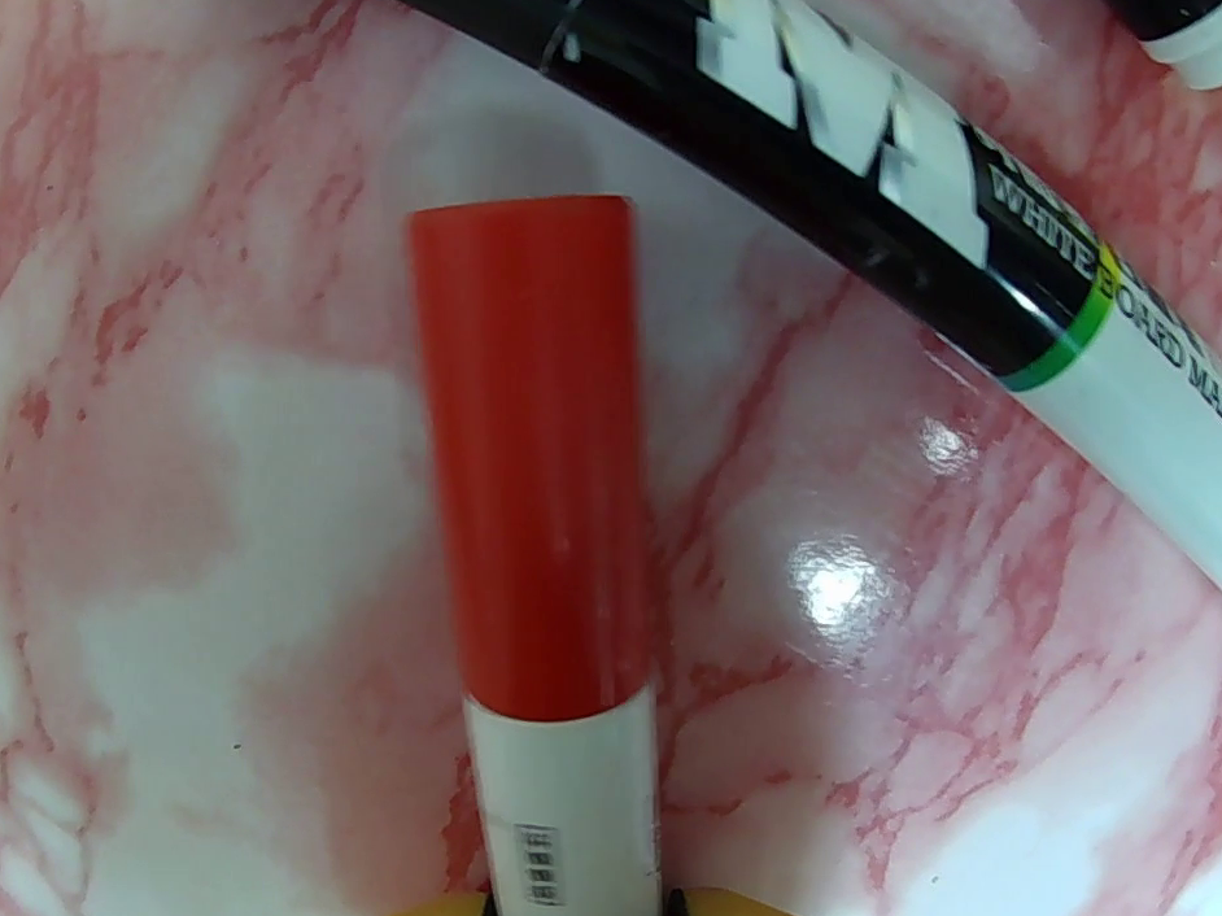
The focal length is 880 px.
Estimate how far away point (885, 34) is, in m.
0.06
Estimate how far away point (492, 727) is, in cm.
6.6
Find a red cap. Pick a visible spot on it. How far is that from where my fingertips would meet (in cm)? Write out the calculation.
Where the fingertips would meet: at (533, 894), depth: about 9.2 cm
Red cap: at (520, 286), depth: about 5.5 cm
Forward = object depth - fingertip depth = 5.5 - 9.2 = -3.7 cm
Right of the fingertips: about 0.1 cm
Down from the fingertips: about -5.9 cm
Straight-line distance = sqrt(forward^2 + right^2 + down^2) = sqrt((-3.7)^2 + 0.1^2 + (-5.9)^2) = 7.0 cm
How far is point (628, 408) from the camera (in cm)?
6.1
